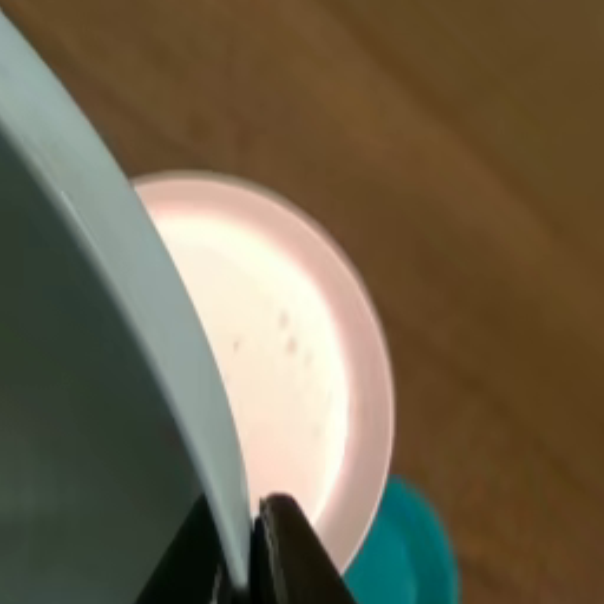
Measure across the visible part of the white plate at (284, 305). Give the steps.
Actual span ≈ 16.0 cm
Opposite edges: (230, 179), (360, 540)
Span in the image = √((360 − 230)² + (540 − 179)²) = 384 px
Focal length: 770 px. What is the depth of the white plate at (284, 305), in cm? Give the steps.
Distance from the camera = focal length × actual span / span in the image = 770 × 16.0 / 384 = 32.1 cm
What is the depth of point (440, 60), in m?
0.49
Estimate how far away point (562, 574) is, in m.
0.43
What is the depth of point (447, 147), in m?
0.48
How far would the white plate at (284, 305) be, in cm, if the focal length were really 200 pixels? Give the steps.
Distance from the camera = focal length × actual span / span in the image = 200 × 16.0 / 384 = 8.3 cm
